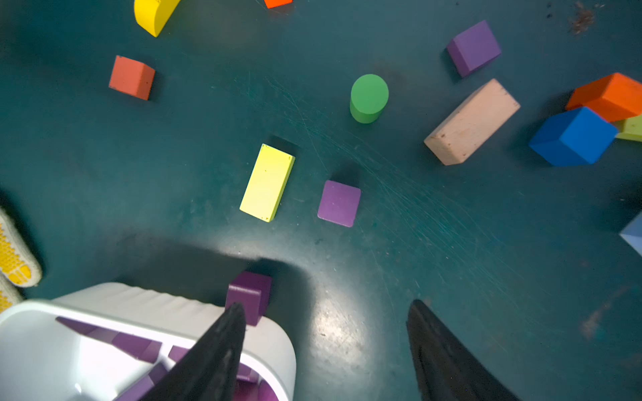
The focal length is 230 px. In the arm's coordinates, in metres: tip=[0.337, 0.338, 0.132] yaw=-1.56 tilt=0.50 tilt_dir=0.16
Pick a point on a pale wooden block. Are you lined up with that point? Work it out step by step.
Pale wooden block: pixel (489, 106)
Where the gripper would land: (331, 253)
Error right in the image ~ 0.121 m
Error up in the image ~ 0.114 m
Image right, in the arm's axes = (cos(yaw), sin(yaw)) = (cos(-1.56), sin(-1.56)) = (0.011, -1.000)
Image up, in the arm's axes = (-sin(yaw), cos(yaw)) = (1.000, 0.011)
Move = error right * image right + error up * image up = 0.121 * (0.011, -1.000) + 0.114 * (1.000, 0.011) = (0.115, -0.120) m
Goal = tip + move = (0.337, 0.338) + (0.115, -0.120) = (0.452, 0.218) m
Distance to move = sqrt(0.115**2 + (-0.120)**2) = 0.166 m
Lined up (within 0.02 m)? 0.166 >= 0.02, so no
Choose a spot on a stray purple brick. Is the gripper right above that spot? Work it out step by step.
Stray purple brick: pixel (342, 196)
Where the gripper would land: (331, 253)
Error right in the image ~ 0.010 m
Error up in the image ~ 0.049 m
Image right, in the arm's axes = (cos(yaw), sin(yaw)) = (cos(-1.56), sin(-1.56)) = (0.011, -1.000)
Image up, in the arm's axes = (-sin(yaw), cos(yaw)) = (1.000, 0.011)
Move = error right * image right + error up * image up = 0.010 * (0.011, -1.000) + 0.049 * (1.000, 0.011) = (0.049, -0.009) m
Goal = tip + move = (0.337, 0.338) + (0.049, -0.009) = (0.386, 0.329) m
Distance to move = sqrt(0.049**2 + (-0.009)**2) = 0.050 m
Lined up (within 0.02 m)? 0.050 >= 0.02, so no
